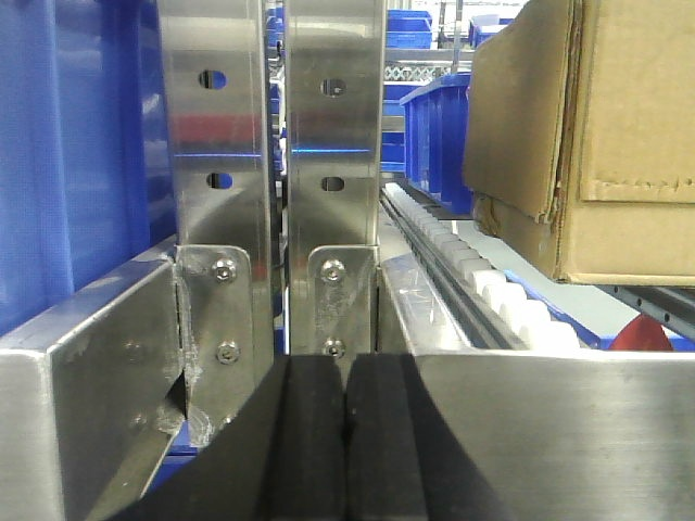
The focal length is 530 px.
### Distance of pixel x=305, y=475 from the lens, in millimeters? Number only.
69

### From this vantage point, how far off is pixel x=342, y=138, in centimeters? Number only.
25.9

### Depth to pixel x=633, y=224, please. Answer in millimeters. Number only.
300

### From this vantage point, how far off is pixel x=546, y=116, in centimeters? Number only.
34.1

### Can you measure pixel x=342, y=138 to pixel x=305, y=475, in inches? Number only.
8.1

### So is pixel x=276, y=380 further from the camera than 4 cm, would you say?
Yes.

